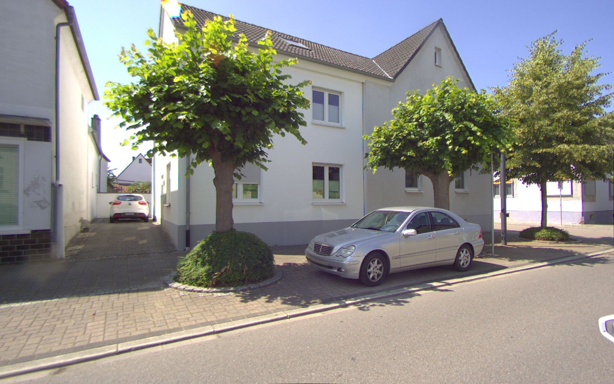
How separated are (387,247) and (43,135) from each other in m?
8.25

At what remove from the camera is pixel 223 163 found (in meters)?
6.27

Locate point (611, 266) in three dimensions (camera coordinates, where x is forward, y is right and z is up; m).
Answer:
(7.53, 7.23, -1.66)

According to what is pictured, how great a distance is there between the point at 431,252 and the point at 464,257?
1.17 meters

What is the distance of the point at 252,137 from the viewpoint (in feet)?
23.6

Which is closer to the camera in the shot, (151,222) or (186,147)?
(186,147)

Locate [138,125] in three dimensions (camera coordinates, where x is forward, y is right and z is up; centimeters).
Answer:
(602, -326, 126)

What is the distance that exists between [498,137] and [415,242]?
456 cm

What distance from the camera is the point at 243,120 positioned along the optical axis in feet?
19.5

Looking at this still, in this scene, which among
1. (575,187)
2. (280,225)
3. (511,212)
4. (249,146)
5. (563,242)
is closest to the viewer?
(249,146)

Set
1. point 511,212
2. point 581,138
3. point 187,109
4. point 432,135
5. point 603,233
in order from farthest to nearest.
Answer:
point 511,212, point 603,233, point 581,138, point 432,135, point 187,109

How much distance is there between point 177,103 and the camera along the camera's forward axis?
5544 mm

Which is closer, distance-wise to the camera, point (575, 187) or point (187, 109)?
point (187, 109)

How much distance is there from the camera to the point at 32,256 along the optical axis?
23.9 ft

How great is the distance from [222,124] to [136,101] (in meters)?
1.79

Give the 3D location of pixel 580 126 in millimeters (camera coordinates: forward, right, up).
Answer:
(11905, 10256, 2448)

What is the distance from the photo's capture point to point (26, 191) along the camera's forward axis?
24.0 ft

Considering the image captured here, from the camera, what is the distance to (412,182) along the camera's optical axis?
1437 centimetres

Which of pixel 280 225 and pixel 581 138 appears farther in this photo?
pixel 581 138

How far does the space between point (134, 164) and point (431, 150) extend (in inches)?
1841

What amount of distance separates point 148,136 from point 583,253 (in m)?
12.2

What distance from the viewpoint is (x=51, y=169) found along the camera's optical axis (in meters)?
7.70

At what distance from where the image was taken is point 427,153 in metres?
9.58
